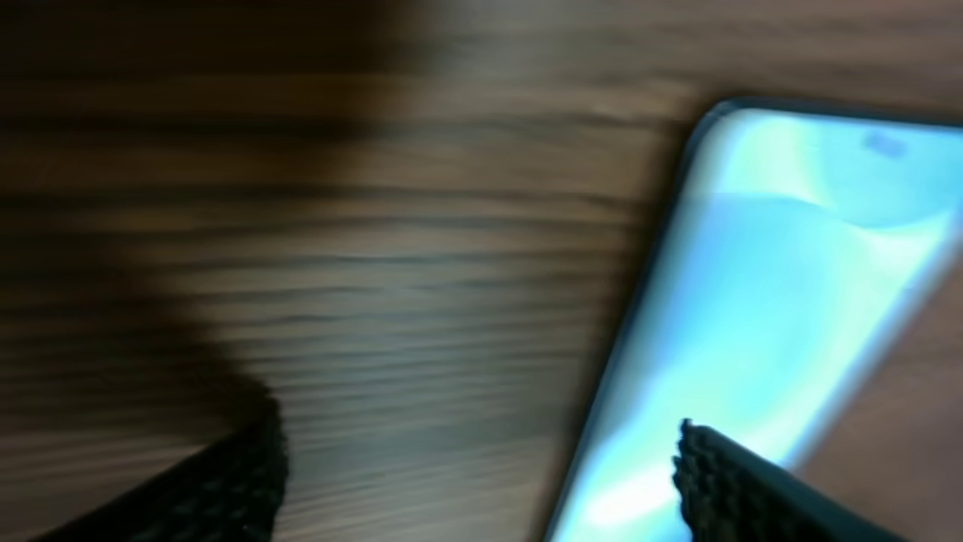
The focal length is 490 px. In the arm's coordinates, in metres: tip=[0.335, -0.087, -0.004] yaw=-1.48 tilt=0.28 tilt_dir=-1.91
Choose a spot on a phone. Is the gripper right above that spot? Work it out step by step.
Phone: at (807, 249)
Where the gripper would land: (465, 402)
Error right in the picture: about 0.073 m
Error up in the picture: about 0.031 m
Picture right, in the arm's axes = (cos(yaw), sin(yaw)) = (cos(-1.48), sin(-1.48)) = (0.091, -0.996)
Picture up, in the arm's axes = (-sin(yaw), cos(yaw)) = (0.996, 0.091)
Move = error right * picture right + error up * picture up = 0.073 * (0.091, -0.996) + 0.031 * (0.996, 0.091) = (0.038, -0.070) m
Target = tip + move = (0.335, -0.087) + (0.038, -0.070) = (0.373, -0.157) m
Distance to move = sqrt(0.038^2 + (-0.070)^2) = 0.080 m
Lined up (within 0.02 m)? 0.080 >= 0.02, so no
